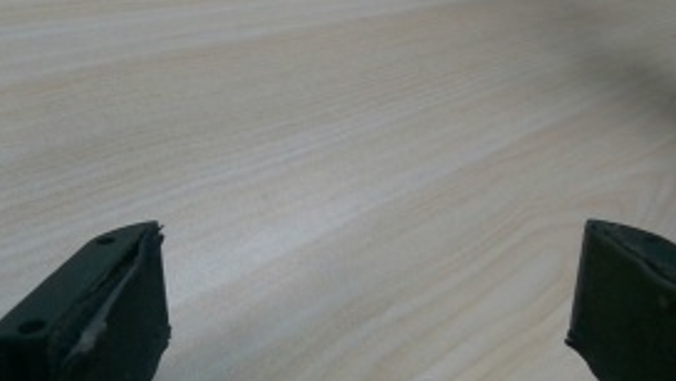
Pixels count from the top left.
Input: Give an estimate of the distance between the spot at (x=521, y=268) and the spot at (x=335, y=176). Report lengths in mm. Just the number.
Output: 75
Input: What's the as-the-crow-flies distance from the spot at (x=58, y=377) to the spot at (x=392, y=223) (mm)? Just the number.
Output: 129
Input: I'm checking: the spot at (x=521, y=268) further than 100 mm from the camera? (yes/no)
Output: yes
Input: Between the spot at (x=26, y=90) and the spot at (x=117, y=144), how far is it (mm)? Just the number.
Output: 30
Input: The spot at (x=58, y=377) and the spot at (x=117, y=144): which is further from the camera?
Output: spot at (x=117, y=144)
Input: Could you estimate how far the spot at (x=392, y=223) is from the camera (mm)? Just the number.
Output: 180
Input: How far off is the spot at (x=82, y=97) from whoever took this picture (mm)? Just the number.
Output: 158
